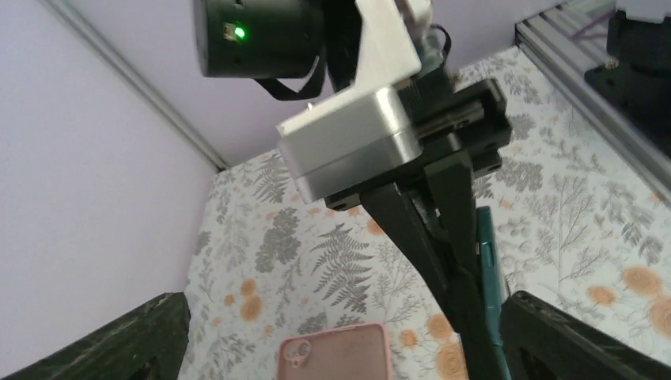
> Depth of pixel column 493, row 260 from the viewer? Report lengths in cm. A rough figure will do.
16
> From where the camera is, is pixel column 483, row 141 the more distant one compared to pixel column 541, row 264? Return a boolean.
False
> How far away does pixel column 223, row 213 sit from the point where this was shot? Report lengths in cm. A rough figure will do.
72
